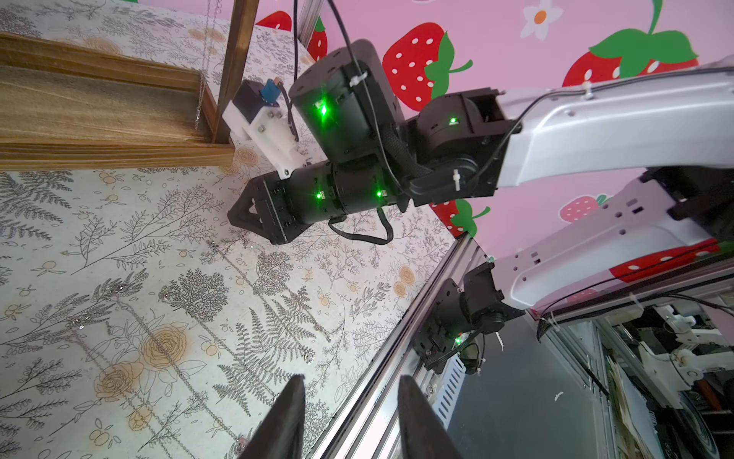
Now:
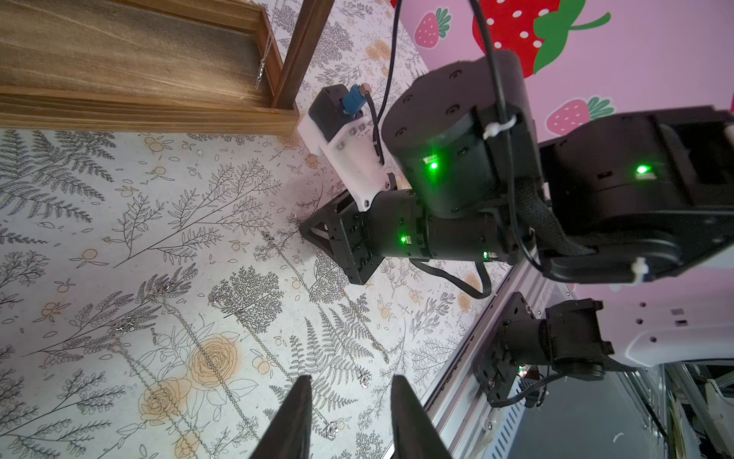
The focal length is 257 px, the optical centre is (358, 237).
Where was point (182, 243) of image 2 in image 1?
[134, 253]
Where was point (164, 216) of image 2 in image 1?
[117, 232]
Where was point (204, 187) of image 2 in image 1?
[153, 208]
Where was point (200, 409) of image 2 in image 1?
[152, 387]
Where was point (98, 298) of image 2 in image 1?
[56, 299]
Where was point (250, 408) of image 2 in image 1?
[200, 384]
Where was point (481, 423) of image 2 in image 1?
[423, 388]
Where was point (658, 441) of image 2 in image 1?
[600, 399]
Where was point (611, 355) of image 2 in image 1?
[503, 300]
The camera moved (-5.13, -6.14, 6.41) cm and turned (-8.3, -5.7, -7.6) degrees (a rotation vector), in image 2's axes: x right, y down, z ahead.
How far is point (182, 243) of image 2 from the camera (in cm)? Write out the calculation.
Same point in image 1: (134, 253)
Lens distortion: small
Corrected for the turn = (134, 253) rotated by (8.3, 5.7, 7.6) degrees = (176, 190)
Shift in y = 190 − 243 = -53 px
Pixels from centre = 190 − 237 = -47 px
Depth = (focal length × move down − pixels from centre × move ahead) / shift = (257 × (-6.14) − (-47) × 6.41) / (-53) = (-1577.98 − (-301.27)) / (-53) = -1276.71 / (-53) = 24.1 cm
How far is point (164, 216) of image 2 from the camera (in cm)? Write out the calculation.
Same point in image 1: (117, 232)
Lens distortion: small
Corrected for the turn = (117, 232) rotated by (8.3, 5.7, 7.6) degrees = (162, 168)
Shift in y = 168 − 216 = -48 px
Pixels from centre = 168 − 237 = -69 px
Depth = (focal length × move down − pixels from centre × move ahead) / shift = (257 × (-6.14) − (-69) × 6.41) / (-48) = (-1577.98 − (-442.29)) / (-48) = -1135.69 / (-48) = 23.7 cm
